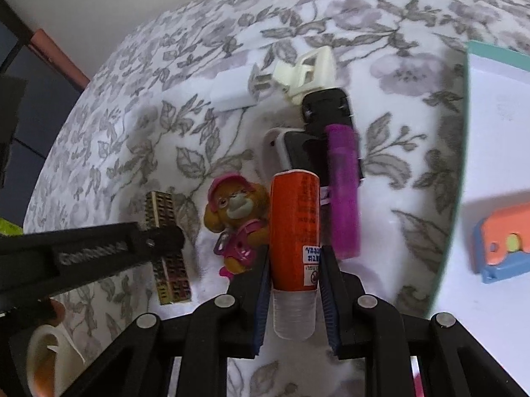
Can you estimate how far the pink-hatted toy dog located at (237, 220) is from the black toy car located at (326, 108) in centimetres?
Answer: Around 9.4 centimeters, point to point.
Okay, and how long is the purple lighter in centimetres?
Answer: Around 8.0 centimeters long.
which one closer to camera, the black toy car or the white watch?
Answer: The white watch, it seems.
